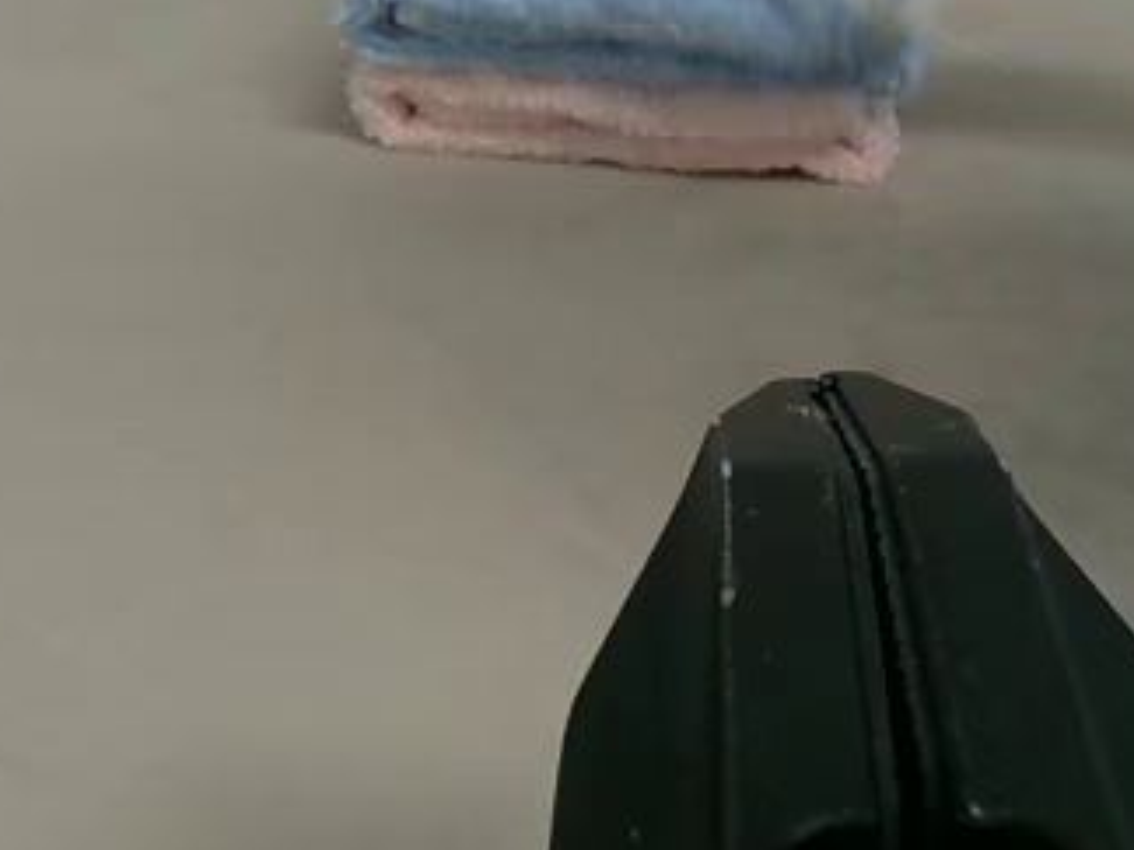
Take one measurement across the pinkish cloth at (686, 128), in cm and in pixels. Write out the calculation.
Real size ≈ 14.6 cm
Edge pixels: (356, 113), (898, 139)
Apparent size = √((898 - 356)² + (139 - 113)²) = 543 px
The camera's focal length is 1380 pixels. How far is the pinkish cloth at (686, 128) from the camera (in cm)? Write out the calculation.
Depth = focal length · real size / apparent size = 1380 · 14.6 / 543 = 37.1 cm
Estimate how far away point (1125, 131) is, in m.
0.424
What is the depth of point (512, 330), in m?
0.289
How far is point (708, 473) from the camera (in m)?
0.078
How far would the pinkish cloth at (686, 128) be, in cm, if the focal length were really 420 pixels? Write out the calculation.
Depth = focal length · real size / apparent size = 420 · 14.6 / 543 = 11.3 cm
